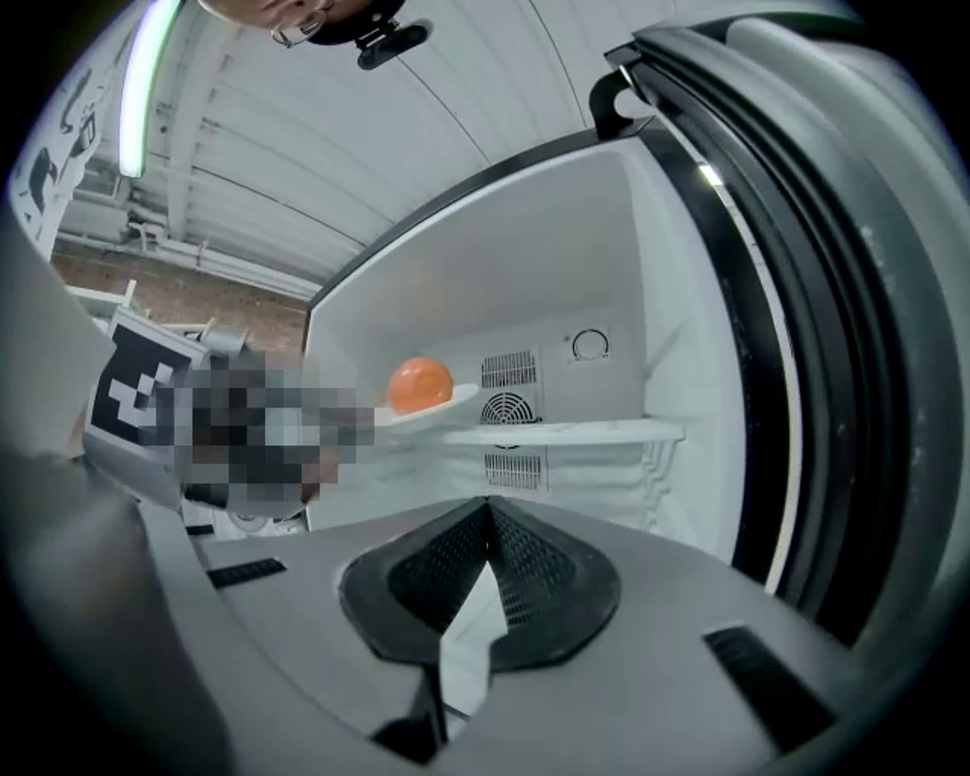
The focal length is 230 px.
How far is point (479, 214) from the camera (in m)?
0.138
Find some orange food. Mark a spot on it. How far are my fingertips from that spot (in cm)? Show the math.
Where the fingertips would meet: pixel (474, 493), depth ≈ 10.7 cm
Orange food: pixel (422, 384), depth ≈ 15.0 cm
Forward = object depth - fingertip depth = 15.0 - 10.7 = 4.3 cm
Right of the fingertips ≈ -3.8 cm
Down from the fingertips ≈ -5.4 cm
Distance = √(forward² + right² + down²) = √(4.3² + (-3.8)² + (-5.4)²) = 7.9 cm
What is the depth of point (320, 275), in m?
2.367
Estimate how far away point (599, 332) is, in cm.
26.9
